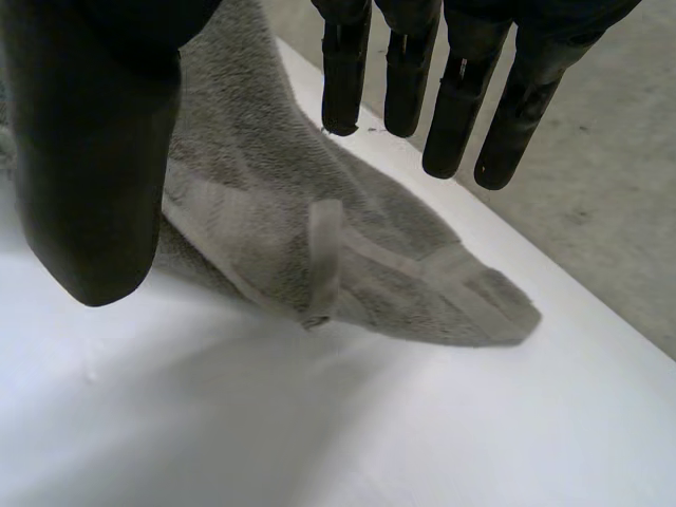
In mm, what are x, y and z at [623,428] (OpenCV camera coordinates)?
(223, 137, 317)

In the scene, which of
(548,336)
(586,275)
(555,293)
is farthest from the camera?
(586,275)

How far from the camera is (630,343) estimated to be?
1.640 ft

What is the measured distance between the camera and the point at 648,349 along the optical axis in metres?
0.52

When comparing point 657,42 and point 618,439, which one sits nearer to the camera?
point 618,439

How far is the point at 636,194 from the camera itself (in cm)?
55.1

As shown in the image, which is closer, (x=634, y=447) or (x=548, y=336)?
(x=634, y=447)

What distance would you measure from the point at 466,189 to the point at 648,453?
45.0cm

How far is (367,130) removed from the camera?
2.137ft

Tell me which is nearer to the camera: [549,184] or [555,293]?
[555,293]

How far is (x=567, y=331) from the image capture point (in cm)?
41.2

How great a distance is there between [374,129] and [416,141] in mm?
91

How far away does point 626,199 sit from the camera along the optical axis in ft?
1.83

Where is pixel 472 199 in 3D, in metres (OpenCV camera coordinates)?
(0.218, -0.080, 0.657)

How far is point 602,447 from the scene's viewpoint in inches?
11.12

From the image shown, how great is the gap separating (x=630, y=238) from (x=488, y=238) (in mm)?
203

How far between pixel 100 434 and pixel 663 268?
2.152 ft

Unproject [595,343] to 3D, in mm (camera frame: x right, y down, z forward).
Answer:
(270, 97, 428)

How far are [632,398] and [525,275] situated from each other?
16.9 cm

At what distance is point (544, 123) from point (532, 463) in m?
0.52

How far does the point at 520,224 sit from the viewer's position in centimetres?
64.3

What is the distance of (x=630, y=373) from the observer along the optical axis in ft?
1.36

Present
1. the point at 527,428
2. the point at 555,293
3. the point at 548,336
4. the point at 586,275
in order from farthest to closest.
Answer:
the point at 586,275 → the point at 555,293 → the point at 548,336 → the point at 527,428
